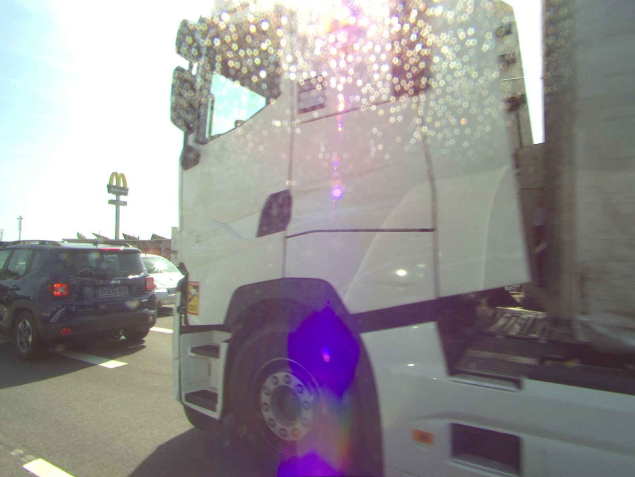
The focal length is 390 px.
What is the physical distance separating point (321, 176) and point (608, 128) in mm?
1440

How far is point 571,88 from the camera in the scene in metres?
1.68

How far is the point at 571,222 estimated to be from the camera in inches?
65.8

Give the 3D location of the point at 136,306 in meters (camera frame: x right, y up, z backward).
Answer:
(-2.84, -1.03, -6.17)

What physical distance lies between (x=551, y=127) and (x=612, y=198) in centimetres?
48

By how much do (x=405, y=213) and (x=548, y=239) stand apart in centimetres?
74

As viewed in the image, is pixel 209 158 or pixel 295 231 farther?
pixel 209 158

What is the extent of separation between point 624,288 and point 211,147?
2564 mm

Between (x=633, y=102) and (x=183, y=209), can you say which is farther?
(x=183, y=209)

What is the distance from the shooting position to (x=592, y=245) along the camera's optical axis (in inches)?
63.0

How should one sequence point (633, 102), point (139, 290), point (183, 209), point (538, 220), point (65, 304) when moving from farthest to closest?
point (139, 290)
point (65, 304)
point (183, 209)
point (538, 220)
point (633, 102)

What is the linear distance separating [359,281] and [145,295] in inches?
204

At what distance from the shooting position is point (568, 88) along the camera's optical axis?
1.70 m

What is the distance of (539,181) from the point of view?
237cm

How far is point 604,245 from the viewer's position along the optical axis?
1579mm

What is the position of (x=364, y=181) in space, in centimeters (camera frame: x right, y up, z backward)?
(27, 31, -223)

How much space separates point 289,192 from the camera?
2402 millimetres

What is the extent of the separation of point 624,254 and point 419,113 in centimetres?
111

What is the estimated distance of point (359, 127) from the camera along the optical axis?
7.38ft

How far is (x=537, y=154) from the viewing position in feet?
8.15

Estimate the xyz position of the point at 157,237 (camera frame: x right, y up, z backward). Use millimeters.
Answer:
(-17713, 139, -43567)

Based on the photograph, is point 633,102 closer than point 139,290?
Yes

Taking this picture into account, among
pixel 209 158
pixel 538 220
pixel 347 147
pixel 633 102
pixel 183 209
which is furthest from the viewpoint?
pixel 183 209
